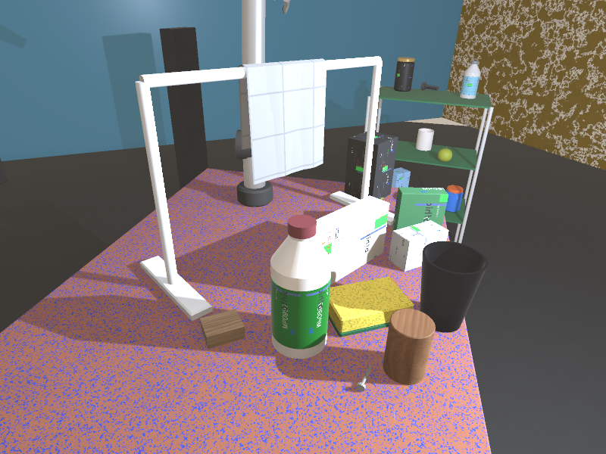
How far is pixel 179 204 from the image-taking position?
0.825 metres

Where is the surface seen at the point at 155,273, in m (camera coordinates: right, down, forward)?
(-0.213, 0.067, 0.591)

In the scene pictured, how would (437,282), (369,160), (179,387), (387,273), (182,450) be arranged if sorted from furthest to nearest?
(369,160) → (387,273) → (437,282) → (179,387) → (182,450)

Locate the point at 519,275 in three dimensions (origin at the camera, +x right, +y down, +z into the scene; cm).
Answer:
(109.9, 24.4, 207.3)

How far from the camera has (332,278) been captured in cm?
59.2

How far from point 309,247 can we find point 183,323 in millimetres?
211

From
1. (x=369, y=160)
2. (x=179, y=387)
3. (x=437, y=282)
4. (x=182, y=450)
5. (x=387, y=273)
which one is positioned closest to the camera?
(x=182, y=450)

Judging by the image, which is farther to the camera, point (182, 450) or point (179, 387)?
point (179, 387)

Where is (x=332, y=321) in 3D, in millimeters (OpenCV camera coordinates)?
(37, 120, 519)

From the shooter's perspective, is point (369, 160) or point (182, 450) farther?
point (369, 160)

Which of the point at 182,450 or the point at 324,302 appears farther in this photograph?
the point at 324,302

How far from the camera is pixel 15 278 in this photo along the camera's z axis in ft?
6.408

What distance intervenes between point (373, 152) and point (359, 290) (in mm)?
350

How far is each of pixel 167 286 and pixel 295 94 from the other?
12.83 inches

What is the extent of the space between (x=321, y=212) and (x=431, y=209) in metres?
0.218

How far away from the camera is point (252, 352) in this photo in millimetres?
476

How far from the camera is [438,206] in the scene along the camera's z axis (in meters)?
0.681

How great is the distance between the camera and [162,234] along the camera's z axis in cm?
53.0

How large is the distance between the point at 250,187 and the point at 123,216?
2002mm

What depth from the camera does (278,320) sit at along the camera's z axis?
0.455 meters

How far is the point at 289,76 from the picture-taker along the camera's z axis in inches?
22.33

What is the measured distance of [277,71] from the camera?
55.1 cm

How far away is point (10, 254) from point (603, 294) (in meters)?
2.968
